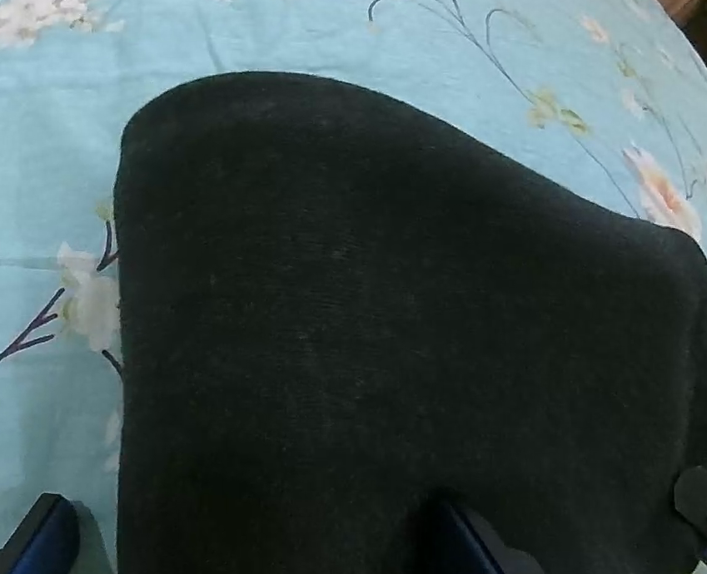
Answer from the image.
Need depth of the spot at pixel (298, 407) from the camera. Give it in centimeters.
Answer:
9.9 centimetres
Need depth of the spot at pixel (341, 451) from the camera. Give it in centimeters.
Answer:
10.0 centimetres
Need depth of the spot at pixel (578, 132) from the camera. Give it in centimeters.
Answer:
31.3 centimetres
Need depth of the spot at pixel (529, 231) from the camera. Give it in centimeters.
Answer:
14.3 centimetres
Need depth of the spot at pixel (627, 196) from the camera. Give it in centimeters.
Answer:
30.8 centimetres
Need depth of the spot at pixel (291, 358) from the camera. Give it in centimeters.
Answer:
10.2 centimetres
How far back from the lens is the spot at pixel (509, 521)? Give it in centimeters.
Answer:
11.5 centimetres
